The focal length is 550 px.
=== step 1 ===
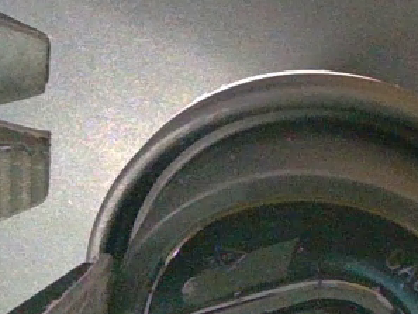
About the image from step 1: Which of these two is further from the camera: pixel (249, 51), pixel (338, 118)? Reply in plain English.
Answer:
Between pixel (249, 51) and pixel (338, 118), the more distant from the lens is pixel (249, 51).
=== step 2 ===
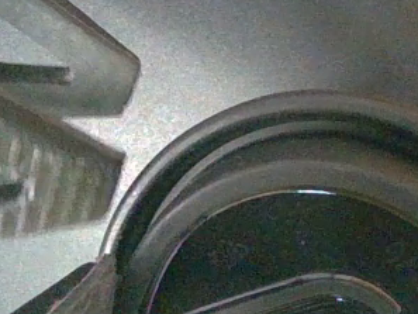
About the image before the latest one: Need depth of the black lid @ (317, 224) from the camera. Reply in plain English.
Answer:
The distance between the lens and the black lid @ (317, 224) is 8.5 centimeters.
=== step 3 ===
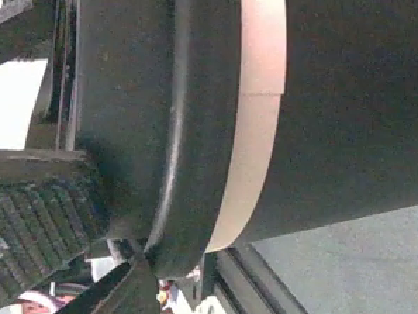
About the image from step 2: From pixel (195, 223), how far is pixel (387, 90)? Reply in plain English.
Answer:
A string stretched from pixel (195, 223) to pixel (387, 90) would measure 12.7 centimeters.
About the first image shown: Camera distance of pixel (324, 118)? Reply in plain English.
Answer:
The distance between the lens and pixel (324, 118) is 9.1 centimeters.
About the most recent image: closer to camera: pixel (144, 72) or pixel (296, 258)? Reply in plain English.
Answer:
Comparing pixel (144, 72) with pixel (296, 258), the nearer to the camera is pixel (144, 72).
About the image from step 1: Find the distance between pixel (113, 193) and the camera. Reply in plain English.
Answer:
Along the camera's viewing axis, pixel (113, 193) is 10.7 centimeters out.
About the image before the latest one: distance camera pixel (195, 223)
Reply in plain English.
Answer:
The camera's distance to pixel (195, 223) comes out to 9.0 centimeters.
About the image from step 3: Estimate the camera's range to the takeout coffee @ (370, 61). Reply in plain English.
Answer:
The picture puts the takeout coffee @ (370, 61) at a depth of 8.9 centimeters.
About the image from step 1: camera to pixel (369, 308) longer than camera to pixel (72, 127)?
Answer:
no
